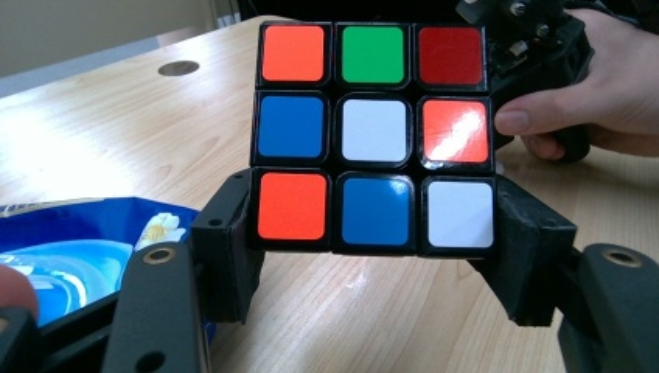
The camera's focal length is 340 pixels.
[request] Depth reading at pixel <210, 55>?
[reply] About 45.0 cm
[request] 3 cm — is pixel <145, 282> closer than that to the camera? True or false?
[reply] False
[request] Could you estimate how far pixel <42, 76> is from the camera?
[reply] About 123.1 cm
[request] Please identify which of pixel <100, 268> and pixel <479, 167> is nearest the camera.
[reply] Pixel <479, 167>
[request] Estimate, in the real 3D scene, the distance from pixel <383, 249> to pixel <210, 55>.
[reply] About 44.8 cm
